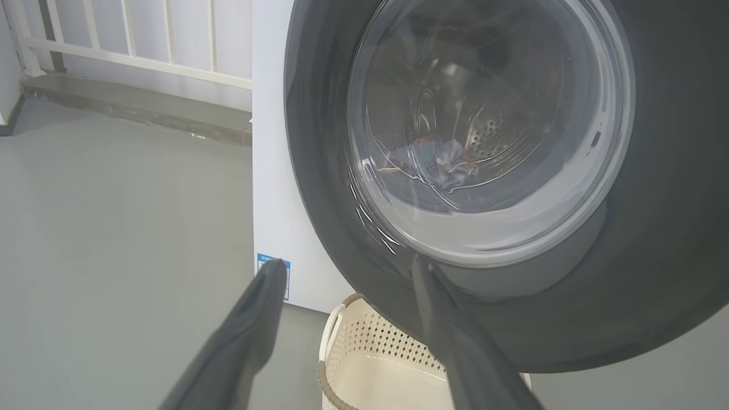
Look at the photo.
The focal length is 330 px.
From where this photo was taken, how far away is the spot at pixel (73, 173)? 1013 mm
Which is closer: the white railing at (137, 59), the spot at pixel (154, 357)? the spot at pixel (154, 357)
How much is the distance from the spot at pixel (327, 397) to the white railing at (137, 59)? 1538 mm
What is the depth value of the spot at pixel (365, 378)? 591 mm
